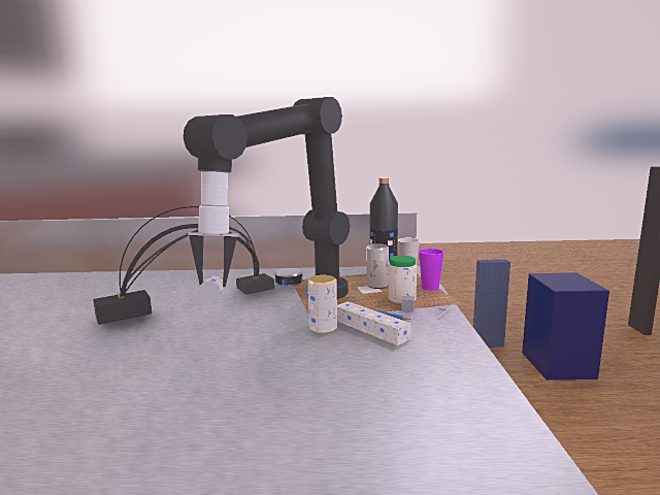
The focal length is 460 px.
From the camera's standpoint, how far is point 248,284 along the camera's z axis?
4.306 ft

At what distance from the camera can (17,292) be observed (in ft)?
4.528

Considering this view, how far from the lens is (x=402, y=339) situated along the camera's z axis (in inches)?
38.70

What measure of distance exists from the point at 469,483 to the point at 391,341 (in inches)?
16.26

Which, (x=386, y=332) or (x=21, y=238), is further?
(x=21, y=238)

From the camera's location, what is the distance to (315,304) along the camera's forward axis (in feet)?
3.375

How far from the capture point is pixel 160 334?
1.057 metres

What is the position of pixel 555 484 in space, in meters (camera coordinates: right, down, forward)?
(0.287, 0.302, 0.583)

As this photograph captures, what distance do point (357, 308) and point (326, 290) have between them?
11.0 centimetres

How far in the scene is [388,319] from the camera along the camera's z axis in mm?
1018

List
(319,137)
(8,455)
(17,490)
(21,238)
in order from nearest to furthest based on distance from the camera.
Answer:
(17,490) < (8,455) < (319,137) < (21,238)

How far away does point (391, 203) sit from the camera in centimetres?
137.8

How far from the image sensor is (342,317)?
109.0cm

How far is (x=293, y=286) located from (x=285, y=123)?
521mm

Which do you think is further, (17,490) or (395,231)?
(395,231)

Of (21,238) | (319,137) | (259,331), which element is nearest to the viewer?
(259,331)

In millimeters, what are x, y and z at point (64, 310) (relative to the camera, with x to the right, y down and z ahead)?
(-708, 169, 1219)

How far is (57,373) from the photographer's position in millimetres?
888

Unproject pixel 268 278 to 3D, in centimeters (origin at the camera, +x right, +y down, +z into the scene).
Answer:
(-18.1, 9.3, 135.0)

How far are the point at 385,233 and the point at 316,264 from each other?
25.4 cm

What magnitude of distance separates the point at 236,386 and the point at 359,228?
42.29 inches

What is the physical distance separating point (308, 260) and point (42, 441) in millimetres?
1231
